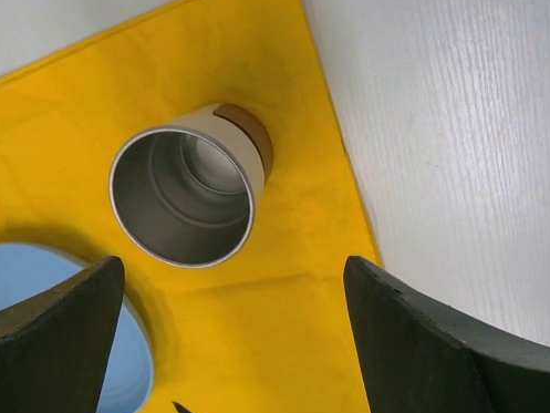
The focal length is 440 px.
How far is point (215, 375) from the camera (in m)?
0.377
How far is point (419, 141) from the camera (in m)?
0.257
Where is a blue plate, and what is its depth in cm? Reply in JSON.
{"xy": [1, 276], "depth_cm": 38.0}
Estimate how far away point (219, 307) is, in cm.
34.3
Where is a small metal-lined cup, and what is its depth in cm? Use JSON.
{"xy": [188, 177], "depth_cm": 29.2}
